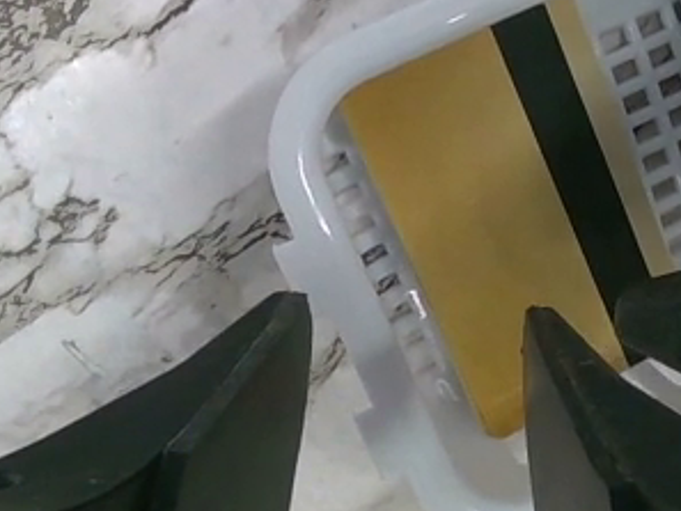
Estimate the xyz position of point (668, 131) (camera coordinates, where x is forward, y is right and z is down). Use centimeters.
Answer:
(20.1, 7.6, -2.9)

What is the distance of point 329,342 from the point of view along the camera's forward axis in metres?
0.205

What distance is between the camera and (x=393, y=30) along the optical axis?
163 millimetres

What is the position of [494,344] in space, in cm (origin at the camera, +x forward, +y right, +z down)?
(19.3, 3.3, 1.9)

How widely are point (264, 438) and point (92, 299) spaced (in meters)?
0.093

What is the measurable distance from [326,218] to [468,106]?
0.042m

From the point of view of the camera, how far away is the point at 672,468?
78 millimetres

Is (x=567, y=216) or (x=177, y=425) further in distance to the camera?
(x=567, y=216)

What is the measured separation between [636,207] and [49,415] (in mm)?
133

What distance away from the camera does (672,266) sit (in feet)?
0.647

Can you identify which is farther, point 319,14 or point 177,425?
point 319,14

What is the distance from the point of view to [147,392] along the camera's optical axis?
105 millimetres

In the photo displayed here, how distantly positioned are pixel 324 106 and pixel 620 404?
0.284 ft

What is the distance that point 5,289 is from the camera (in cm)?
19.0

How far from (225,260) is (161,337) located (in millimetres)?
22

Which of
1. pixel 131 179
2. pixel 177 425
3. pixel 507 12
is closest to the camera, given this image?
pixel 177 425

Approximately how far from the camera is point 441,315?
0.190 m

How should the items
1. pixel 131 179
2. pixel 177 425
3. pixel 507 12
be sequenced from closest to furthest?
pixel 177 425 < pixel 507 12 < pixel 131 179

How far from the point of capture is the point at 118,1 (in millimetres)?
180

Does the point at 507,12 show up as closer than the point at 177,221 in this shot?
Yes

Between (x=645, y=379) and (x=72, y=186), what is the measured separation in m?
0.132

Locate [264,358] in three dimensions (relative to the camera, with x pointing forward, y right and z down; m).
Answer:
(0.116, -0.009, 0.013)

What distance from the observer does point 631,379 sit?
0.201m
